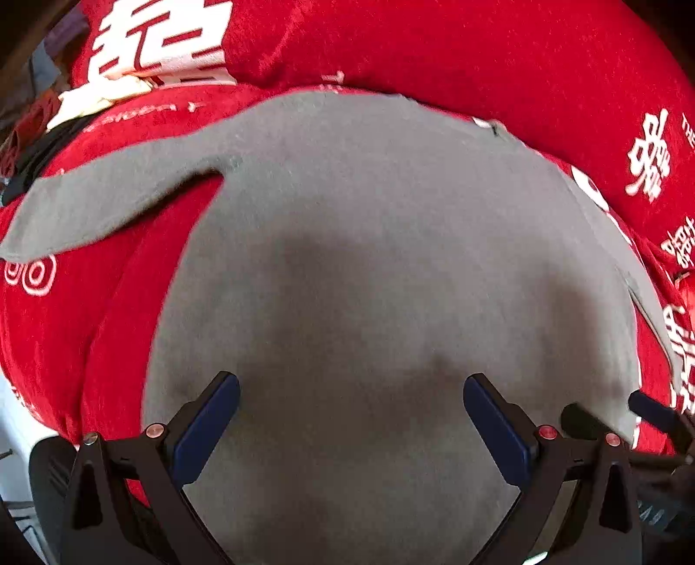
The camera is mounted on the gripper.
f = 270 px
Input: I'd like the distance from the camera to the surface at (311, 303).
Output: 0.137 meters
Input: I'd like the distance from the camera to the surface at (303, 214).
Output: 0.157 meters
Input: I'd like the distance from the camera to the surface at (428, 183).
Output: 0.187 meters
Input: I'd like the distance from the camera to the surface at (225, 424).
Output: 0.091 meters
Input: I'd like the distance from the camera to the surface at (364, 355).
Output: 0.130 meters
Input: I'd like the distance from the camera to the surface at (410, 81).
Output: 0.265 meters
